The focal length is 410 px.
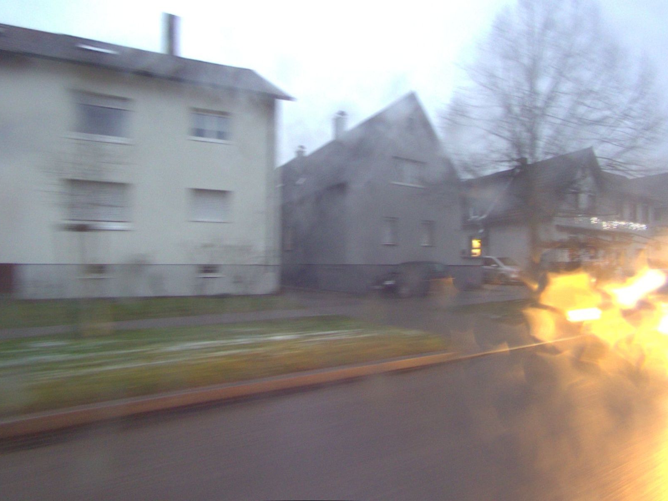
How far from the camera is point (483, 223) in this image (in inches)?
1255

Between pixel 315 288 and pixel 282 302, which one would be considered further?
pixel 315 288

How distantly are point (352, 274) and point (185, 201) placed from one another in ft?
24.5

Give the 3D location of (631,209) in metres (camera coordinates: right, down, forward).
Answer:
(23.31, -3.06, 33.57)

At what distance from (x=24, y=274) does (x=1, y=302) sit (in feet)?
6.60

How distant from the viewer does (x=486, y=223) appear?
31740 millimetres

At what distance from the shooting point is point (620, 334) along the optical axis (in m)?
7.10

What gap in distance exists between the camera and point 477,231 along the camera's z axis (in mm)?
32139

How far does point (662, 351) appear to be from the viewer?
6778 millimetres

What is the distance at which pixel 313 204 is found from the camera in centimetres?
2059

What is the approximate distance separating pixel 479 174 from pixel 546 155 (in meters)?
3.58

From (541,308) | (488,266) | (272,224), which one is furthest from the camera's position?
(488,266)

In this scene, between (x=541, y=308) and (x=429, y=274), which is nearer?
(x=541, y=308)

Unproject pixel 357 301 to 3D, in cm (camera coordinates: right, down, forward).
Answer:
(74, 159, 1328)

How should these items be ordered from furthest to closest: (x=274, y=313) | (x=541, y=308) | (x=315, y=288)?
(x=315, y=288) → (x=541, y=308) → (x=274, y=313)

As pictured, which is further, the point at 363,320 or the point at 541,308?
the point at 541,308

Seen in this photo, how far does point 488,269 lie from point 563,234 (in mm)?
5159

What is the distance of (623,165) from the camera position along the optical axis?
12.7 meters

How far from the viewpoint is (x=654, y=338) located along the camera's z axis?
6.80 metres

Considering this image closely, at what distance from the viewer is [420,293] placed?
16979mm

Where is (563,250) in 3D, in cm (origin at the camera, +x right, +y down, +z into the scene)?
(1485, 0, 2751)

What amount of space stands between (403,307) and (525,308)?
10.7 feet

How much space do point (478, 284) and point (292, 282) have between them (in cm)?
996
